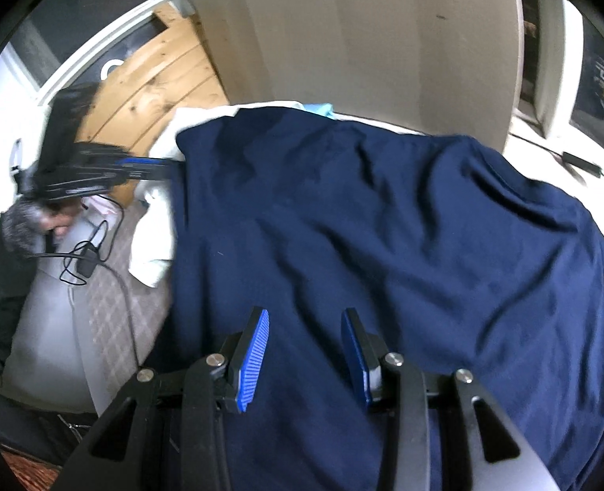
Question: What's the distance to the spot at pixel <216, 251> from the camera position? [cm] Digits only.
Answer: 22.5

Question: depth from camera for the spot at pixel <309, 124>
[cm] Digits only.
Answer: 25.2

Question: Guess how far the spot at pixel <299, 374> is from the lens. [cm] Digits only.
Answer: 16.9

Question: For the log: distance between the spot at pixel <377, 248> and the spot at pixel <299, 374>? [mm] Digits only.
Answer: 117

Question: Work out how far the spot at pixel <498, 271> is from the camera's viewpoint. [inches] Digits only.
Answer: 5.9

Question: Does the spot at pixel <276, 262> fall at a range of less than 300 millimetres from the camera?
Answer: Yes.

